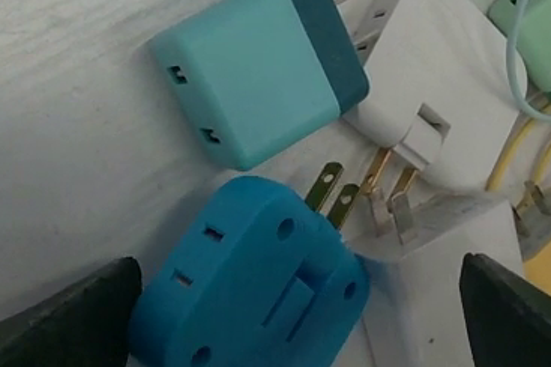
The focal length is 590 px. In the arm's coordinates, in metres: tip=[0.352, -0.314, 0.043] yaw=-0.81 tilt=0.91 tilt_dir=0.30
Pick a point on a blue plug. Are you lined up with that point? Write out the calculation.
Blue plug: pixel (242, 324)
Spot straight below the gripper: (292, 259)
Error right in the picture ~ -0.014 m
Error up in the picture ~ -0.014 m
Picture right, in the arm's axes = (cos(yaw), sin(yaw)) = (cos(-0.81), sin(-0.81)) = (0.689, -0.724)
Picture up, in the arm's axes = (-sin(yaw), cos(yaw)) = (0.724, 0.689)
Move = error right * picture right + error up * picture up = -0.014 * (0.689, -0.724) + (-0.014) * (0.724, 0.689) = (-0.020, 0.000) m
Target = tip + move = (0.352, -0.314) + (-0.020, 0.000) = (0.332, -0.314) m
Distance to move = sqrt((-0.020)**2 + 0.000**2) = 0.02000 m
Lined up (within 0.02 m)? 0.02000 >= 0.02, so no
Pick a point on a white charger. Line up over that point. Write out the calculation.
White charger: pixel (439, 106)
Spot straight below the gripper: (292, 259)
Error right in the picture ~ 0.060 m
Error up in the picture ~ 0.042 m
Picture right, in the arm's axes = (cos(yaw), sin(yaw)) = (cos(-0.81), sin(-0.81)) = (0.689, -0.724)
Picture up, in the arm's axes = (-sin(yaw), cos(yaw)) = (0.724, 0.689)
Move = error right * picture right + error up * picture up = 0.060 * (0.689, -0.724) + 0.042 * (0.724, 0.689) = (0.072, -0.015) m
Target = tip + move = (0.352, -0.314) + (0.072, -0.015) = (0.424, -0.329) m
Distance to move = sqrt(0.072**2 + (-0.015)**2) = 0.074 m
Already lined up (within 0.02 m)? 0.074 >= 0.02, so no
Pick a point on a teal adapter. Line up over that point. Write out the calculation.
Teal adapter: pixel (261, 68)
Spot straight below the gripper: (292, 259)
Error right in the picture ~ -0.008 m
Error up in the picture ~ 0.049 m
Picture right, in the arm's axes = (cos(yaw), sin(yaw)) = (cos(-0.81), sin(-0.81)) = (0.689, -0.724)
Picture up, in the arm's axes = (-sin(yaw), cos(yaw)) = (0.724, 0.689)
Move = error right * picture right + error up * picture up = -0.008 * (0.689, -0.724) + 0.049 * (0.724, 0.689) = (0.030, 0.040) m
Target = tip + move = (0.352, -0.314) + (0.030, 0.040) = (0.382, -0.274) m
Distance to move = sqrt(0.030**2 + 0.040**2) = 0.050 m
Already lined up (within 0.02 m)? 0.050 >= 0.02, so no
